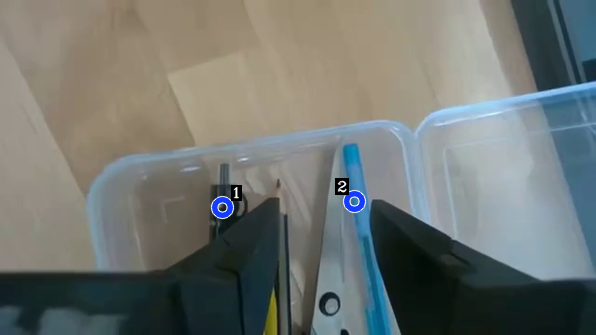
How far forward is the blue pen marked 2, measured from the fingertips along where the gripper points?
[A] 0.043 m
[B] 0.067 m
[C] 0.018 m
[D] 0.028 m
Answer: A
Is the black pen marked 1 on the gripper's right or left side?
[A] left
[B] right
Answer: A
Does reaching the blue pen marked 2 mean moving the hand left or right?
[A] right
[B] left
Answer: A
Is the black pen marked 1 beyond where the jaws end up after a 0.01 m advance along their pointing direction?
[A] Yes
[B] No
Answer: A
